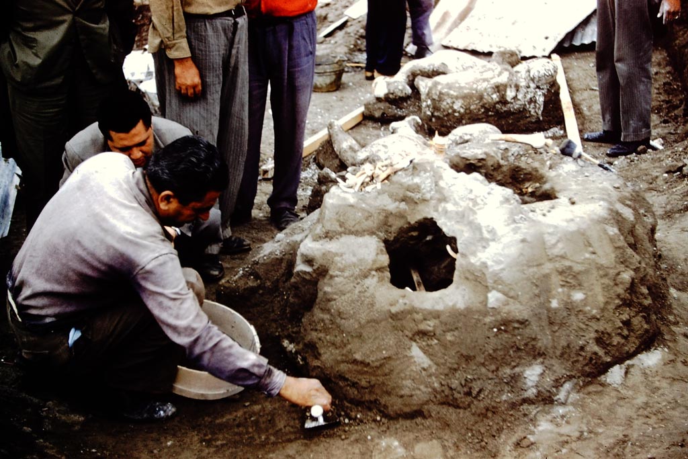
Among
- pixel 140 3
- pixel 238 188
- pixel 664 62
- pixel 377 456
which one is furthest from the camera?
pixel 140 3

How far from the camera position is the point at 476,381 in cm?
208

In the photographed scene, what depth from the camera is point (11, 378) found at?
2.46 metres

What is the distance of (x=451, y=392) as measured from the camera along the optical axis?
2098 mm

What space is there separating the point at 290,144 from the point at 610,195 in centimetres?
192

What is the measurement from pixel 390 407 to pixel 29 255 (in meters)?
1.38

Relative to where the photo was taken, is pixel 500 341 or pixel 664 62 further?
pixel 664 62

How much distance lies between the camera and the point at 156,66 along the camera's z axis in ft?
9.95

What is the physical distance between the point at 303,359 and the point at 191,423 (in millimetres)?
507

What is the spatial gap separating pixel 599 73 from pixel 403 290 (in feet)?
9.69

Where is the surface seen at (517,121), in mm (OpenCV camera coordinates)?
(1372, -852, 4652)

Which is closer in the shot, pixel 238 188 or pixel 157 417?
pixel 157 417

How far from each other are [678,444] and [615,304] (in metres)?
0.49

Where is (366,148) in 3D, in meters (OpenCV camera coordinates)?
(0.13, -0.45, 3.30)

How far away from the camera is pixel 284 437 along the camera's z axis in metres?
2.23

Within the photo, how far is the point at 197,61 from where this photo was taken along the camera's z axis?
9.77 ft

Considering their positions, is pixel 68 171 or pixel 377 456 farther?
pixel 68 171

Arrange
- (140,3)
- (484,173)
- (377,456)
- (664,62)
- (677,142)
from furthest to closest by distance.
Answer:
1. (140,3)
2. (664,62)
3. (677,142)
4. (484,173)
5. (377,456)

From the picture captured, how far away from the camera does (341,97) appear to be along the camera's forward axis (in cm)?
595

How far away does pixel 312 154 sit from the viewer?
4684 mm

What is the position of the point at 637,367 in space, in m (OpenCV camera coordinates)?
(1.08, 0.51, 2.16)

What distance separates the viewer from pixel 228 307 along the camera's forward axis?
2740mm

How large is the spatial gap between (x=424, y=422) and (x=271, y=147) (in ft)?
10.8
